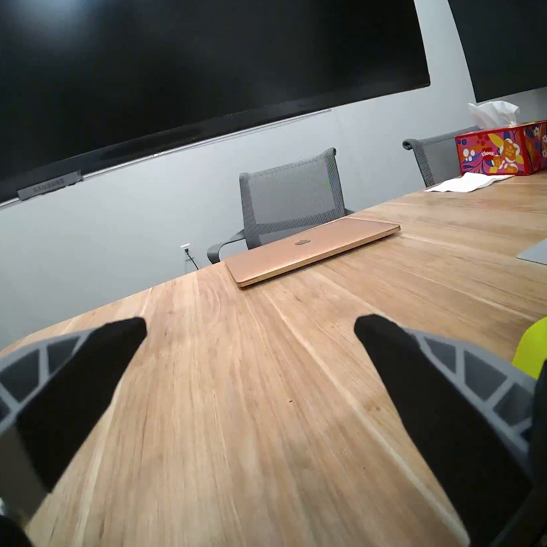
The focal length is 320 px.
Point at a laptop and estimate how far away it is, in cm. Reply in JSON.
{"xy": [341, 238], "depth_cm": 57.8}
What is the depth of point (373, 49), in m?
0.313
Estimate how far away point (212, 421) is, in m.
0.244
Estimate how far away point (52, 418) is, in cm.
6.5
